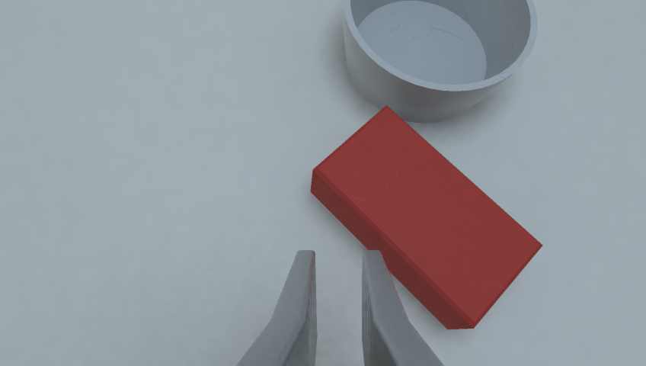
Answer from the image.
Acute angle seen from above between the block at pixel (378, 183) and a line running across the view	46°
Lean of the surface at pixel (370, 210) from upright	90°
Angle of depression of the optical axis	70°
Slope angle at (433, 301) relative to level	90°
